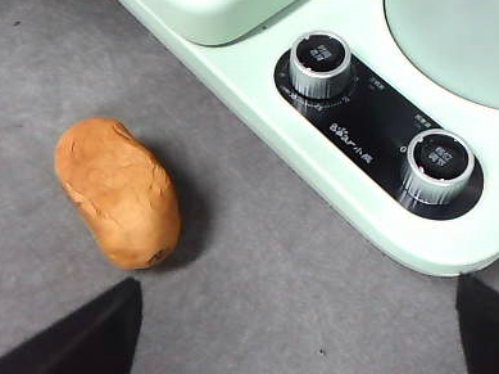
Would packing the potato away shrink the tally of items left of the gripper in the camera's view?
Yes.
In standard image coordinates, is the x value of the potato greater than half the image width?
No.
